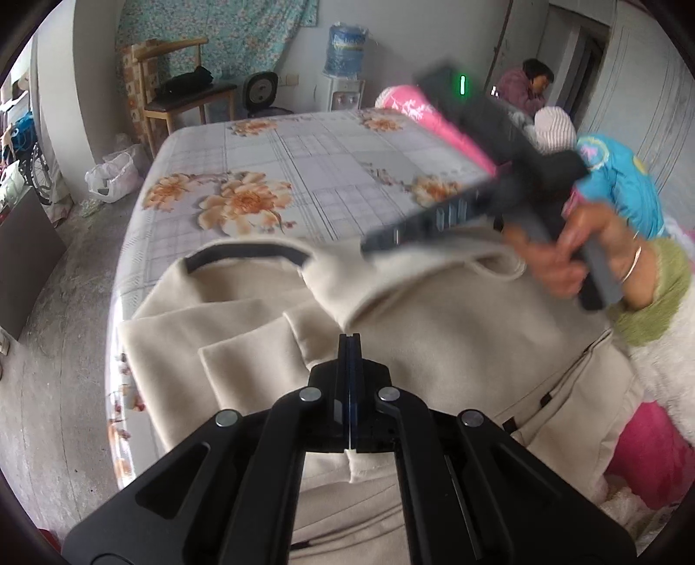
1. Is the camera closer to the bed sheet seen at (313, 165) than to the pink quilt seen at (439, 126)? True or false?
true
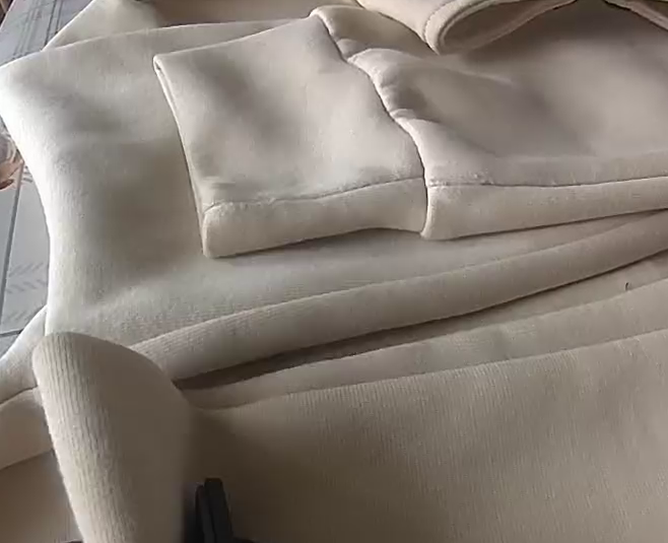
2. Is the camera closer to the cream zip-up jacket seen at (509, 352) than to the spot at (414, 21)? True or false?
true
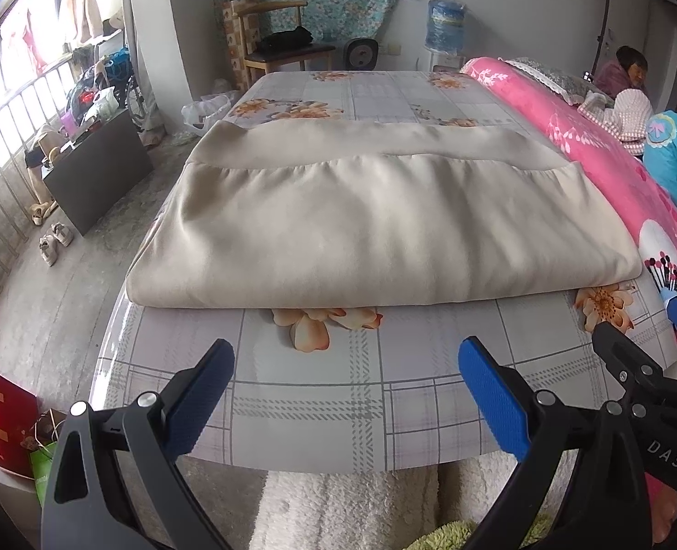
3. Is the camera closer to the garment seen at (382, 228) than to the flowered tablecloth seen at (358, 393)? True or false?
false
